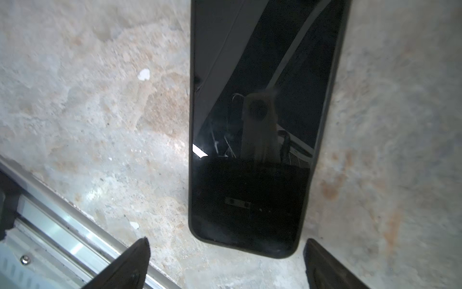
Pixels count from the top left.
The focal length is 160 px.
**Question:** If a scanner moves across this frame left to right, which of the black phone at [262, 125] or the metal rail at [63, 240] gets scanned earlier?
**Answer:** the metal rail

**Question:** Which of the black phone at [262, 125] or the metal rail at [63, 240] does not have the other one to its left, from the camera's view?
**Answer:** the metal rail

